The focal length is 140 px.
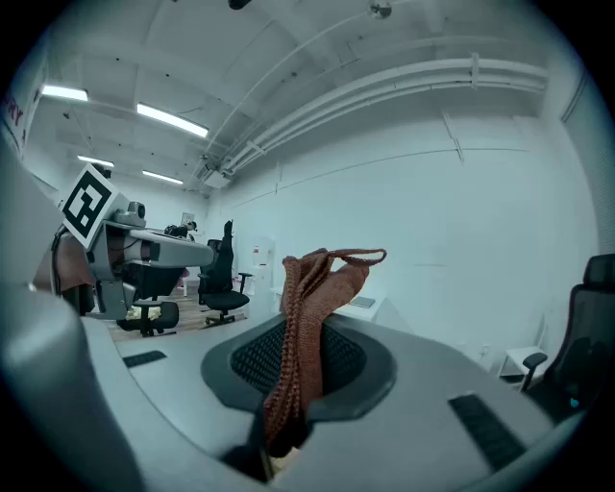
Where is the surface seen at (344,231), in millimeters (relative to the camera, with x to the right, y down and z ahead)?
(427, -127, 1596)

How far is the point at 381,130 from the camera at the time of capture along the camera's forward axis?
1422mm

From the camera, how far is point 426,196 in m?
1.09

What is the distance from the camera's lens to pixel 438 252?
988 millimetres

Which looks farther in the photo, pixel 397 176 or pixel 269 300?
pixel 269 300

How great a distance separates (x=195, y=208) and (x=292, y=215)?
5.41m

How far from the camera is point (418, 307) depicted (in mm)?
1023

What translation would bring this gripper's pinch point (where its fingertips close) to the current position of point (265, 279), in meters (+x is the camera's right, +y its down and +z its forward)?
(-0.623, 0.517, 2.061)

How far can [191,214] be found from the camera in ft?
16.41

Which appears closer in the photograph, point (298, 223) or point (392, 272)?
point (392, 272)

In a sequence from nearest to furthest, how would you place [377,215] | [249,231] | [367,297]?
[367,297], [377,215], [249,231]

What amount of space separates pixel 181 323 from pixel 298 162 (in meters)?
3.07

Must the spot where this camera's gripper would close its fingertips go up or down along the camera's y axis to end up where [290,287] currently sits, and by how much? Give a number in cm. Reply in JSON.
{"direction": "up", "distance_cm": 2.2}

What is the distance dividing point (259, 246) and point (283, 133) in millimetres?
1759

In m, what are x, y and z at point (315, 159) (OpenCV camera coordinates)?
(0.140, -1.259, 2.017)

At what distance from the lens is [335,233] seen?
1659 millimetres

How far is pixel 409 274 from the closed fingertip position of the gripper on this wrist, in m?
1.39

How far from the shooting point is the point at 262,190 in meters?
2.79

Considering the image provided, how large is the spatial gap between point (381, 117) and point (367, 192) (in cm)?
112.8

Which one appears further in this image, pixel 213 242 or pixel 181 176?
pixel 181 176

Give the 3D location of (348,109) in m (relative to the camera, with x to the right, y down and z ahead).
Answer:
(0.495, -1.575, 1.322)

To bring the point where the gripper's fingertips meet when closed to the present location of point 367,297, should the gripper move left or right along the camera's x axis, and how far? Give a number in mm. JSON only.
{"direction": "right", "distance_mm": 563}

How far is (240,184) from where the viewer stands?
142.29 inches

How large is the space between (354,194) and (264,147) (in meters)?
1.75

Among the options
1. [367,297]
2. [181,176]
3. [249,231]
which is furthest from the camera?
[181,176]

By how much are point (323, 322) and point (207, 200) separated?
282.28 inches

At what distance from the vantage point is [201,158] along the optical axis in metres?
2.51
